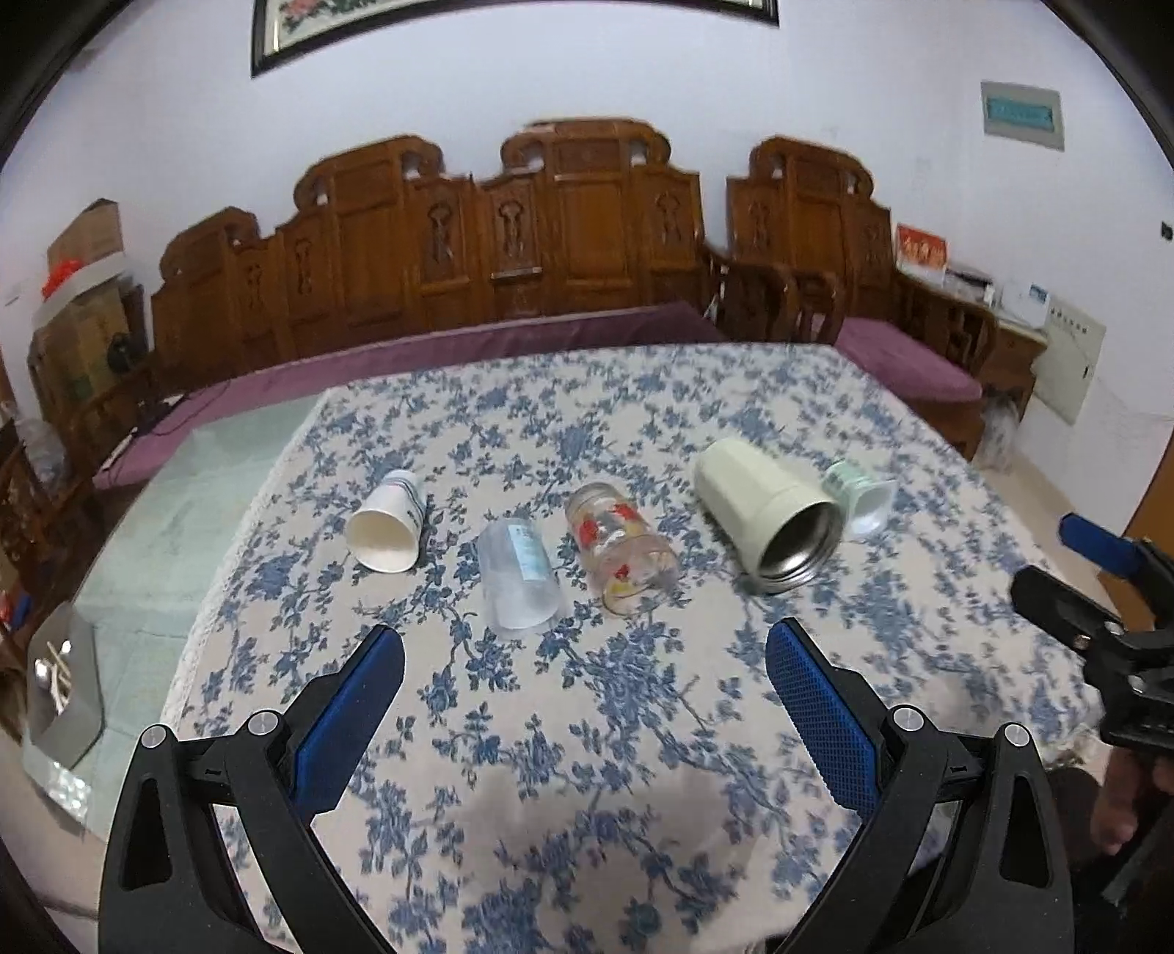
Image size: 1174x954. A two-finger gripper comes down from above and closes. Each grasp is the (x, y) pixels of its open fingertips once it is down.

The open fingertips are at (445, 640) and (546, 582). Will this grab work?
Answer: No

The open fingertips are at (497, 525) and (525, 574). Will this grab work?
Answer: No

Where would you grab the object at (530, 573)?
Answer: [[470, 586], [561, 564]]

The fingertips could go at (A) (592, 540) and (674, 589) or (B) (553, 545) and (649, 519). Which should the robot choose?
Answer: B

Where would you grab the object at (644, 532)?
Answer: [[555, 556], [655, 523]]

